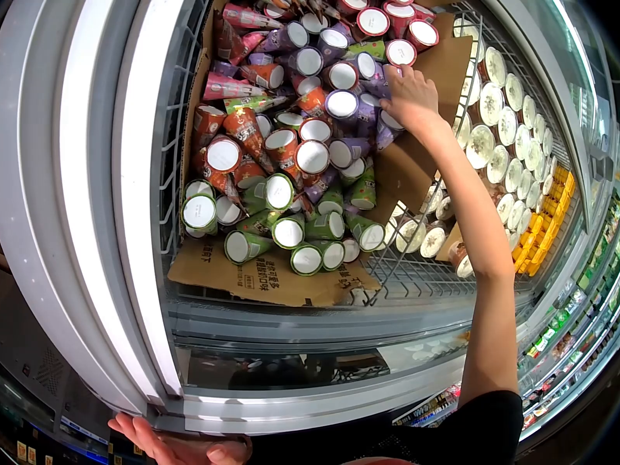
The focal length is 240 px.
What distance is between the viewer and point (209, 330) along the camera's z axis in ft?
1.078

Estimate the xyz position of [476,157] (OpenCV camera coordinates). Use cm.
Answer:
(37.4, -16.4, 41.6)

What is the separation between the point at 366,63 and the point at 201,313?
0.542 meters

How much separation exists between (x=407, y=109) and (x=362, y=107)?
17.1 centimetres

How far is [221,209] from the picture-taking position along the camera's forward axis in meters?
0.427

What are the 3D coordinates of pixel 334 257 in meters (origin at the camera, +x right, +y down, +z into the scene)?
(0.048, 0.048, 0.465)

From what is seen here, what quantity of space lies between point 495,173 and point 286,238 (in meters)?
0.537

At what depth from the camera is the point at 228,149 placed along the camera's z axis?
347 mm

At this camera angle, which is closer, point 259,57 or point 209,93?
point 209,93

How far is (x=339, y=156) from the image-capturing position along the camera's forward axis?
41.8 cm

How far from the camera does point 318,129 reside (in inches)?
15.92

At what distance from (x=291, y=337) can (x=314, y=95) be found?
42.5cm

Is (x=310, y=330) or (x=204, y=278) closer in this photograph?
(x=204, y=278)

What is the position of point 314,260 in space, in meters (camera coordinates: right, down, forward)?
(0.008, 0.051, 0.442)

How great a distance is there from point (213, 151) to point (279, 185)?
0.121m

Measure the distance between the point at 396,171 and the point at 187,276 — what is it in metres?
0.414

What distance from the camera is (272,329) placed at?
370 mm

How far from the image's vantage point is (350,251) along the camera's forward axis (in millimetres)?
515

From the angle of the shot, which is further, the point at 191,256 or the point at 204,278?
the point at 191,256

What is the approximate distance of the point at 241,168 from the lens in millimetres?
391

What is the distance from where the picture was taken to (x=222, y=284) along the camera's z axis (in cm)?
34.6

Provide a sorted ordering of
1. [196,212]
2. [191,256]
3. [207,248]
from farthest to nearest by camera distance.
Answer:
[207,248] > [191,256] > [196,212]

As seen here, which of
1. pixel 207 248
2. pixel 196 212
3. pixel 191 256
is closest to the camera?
pixel 196 212
